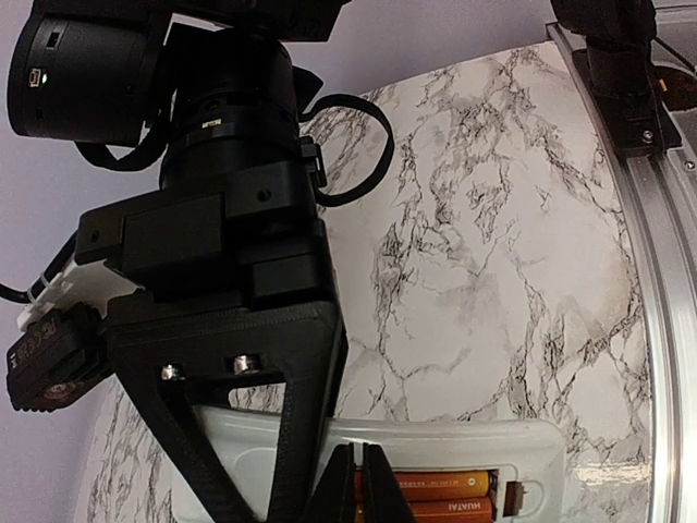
Operator: Give the 3D distance separating the spot at (256,405) and the spot at (108,163). Answer in a sentence.
Robot: I'd say 25.9 cm.
Operator: Give the 3D distance separating the spot at (112,256) and the spot at (186,342). Answer in a sentence.
Robot: I'd say 2.9 cm.
Operator: Give the 3D distance separating the spot at (466,185) and the spot at (554,92). Answer in a sentence.
Robot: I'd say 16.9 cm.
Operator: What's the camera depth reading for the spot at (466,185)? Tell me briefly.
Robot: 33.8 cm.
Operator: How far from the camera would you say the spot at (566,283) is? Answer in a sentence.
Robot: I'd estimate 23.7 cm.
Operator: farther from camera: the spot at (112,256) or the spot at (256,405)? Answer in a sentence.
Robot: I think the spot at (256,405).
Operator: Which is closer: the spot at (554,92), the spot at (108,163)? Answer in a sentence.
Robot: It's the spot at (108,163).
Operator: Give me the range from the camera to the spot at (186,342). Answer in a sentence.
Robot: I'd say 8.5 cm.
